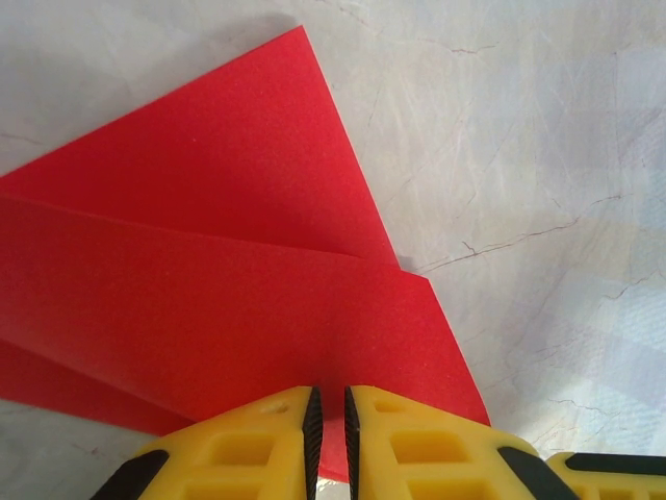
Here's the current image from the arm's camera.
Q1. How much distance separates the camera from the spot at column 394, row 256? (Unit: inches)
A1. 3.7 in

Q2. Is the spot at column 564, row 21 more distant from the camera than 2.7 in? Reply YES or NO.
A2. YES

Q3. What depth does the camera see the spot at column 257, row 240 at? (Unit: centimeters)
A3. 7.3 cm

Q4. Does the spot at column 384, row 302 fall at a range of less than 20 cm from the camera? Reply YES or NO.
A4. YES

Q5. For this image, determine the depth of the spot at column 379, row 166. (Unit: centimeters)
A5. 9.0 cm

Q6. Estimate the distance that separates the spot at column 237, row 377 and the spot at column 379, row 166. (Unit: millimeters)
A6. 53 mm

